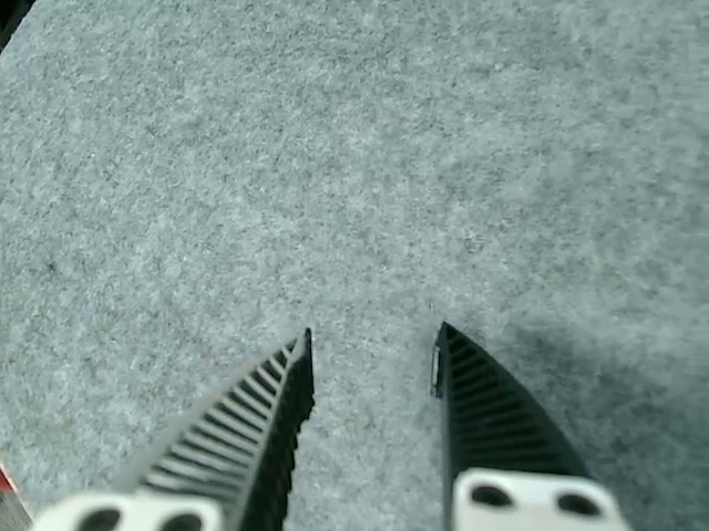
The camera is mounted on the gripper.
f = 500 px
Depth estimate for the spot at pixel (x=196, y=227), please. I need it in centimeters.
It's 21.4cm away.

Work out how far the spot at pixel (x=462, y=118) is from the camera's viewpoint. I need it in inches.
The depth is 7.1in.

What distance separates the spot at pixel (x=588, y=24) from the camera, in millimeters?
172mm.

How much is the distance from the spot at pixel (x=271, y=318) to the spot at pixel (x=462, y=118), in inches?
It comes to 4.0in.

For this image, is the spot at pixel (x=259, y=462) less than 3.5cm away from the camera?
nope

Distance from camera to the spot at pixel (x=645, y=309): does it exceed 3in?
yep

